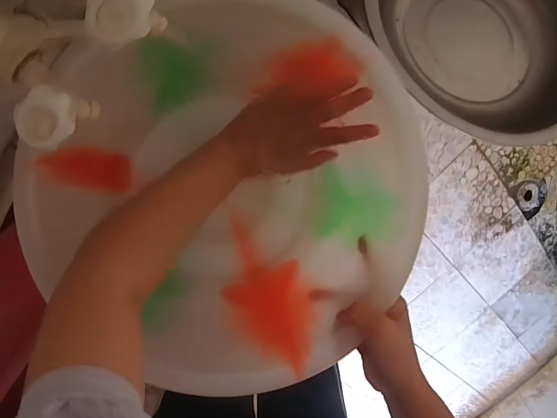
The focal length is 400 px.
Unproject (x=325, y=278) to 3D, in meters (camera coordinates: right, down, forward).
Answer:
(0.051, 0.075, 0.425)

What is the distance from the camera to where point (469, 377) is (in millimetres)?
1616

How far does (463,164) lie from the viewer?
1.115m

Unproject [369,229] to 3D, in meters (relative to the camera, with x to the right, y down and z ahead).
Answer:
(0.094, 0.020, 0.406)

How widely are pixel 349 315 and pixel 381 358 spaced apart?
5.1 centimetres

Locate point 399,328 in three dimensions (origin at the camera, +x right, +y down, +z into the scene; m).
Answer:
(0.111, 0.109, 0.343)

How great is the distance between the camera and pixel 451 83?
59.9cm

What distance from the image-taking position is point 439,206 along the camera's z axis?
3.845 feet

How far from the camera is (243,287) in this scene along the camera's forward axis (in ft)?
1.486

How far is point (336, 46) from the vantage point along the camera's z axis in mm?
355

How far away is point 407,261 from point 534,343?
1.738 meters

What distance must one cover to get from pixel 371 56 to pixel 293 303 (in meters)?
0.269

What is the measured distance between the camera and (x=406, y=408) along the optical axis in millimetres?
326

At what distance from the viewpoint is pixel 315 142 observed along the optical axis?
1.342 ft

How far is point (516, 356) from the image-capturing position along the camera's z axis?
5.260 ft

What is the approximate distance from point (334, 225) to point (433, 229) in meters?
0.882
